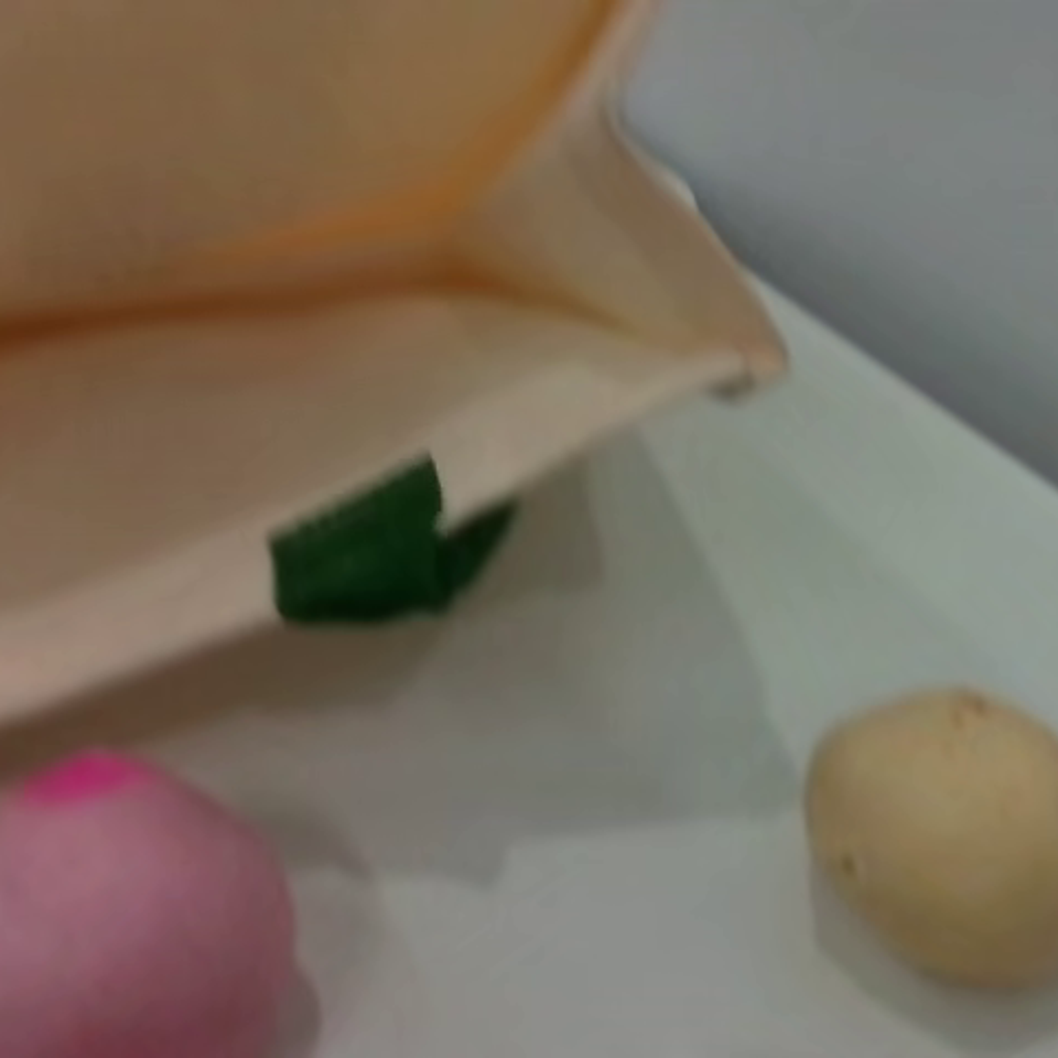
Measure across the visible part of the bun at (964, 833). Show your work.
Actual size ≈ 5.8 cm
Opposite edges: (882, 939), (1048, 727)
Apparent size = √((1048 - 882)² + (939 - 727)²) = 269 px
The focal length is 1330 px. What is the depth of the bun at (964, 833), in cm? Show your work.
Depth = focal length × actual size / apparent size = 1330 × 5.8 / 269 = 28.7 cm
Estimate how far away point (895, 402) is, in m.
0.473
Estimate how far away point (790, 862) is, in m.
0.320
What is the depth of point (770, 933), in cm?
30.5
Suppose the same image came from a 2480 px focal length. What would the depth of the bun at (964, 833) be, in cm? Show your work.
Depth = focal length × actual size / apparent size = 2480 × 5.8 / 269 = 53.5 cm
